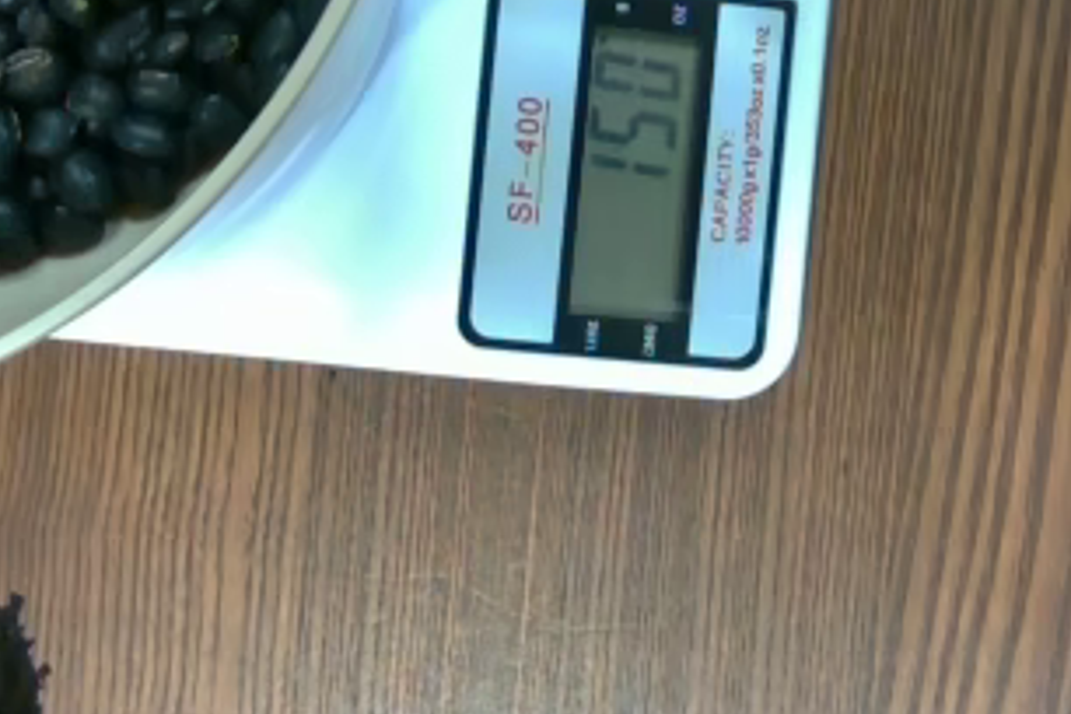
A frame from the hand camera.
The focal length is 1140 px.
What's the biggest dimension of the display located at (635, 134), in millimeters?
roughly 52 mm

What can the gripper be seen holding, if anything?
nothing visible

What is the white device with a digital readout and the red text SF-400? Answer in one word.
scale

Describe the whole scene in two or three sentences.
A white SF-400 digital scale sits on a brown wood-grain surface, with its screen reading 150. At the upper left, a pale round container holds shiny black beans. A dark, jagged-edged shape is just visible at the lower left edge.

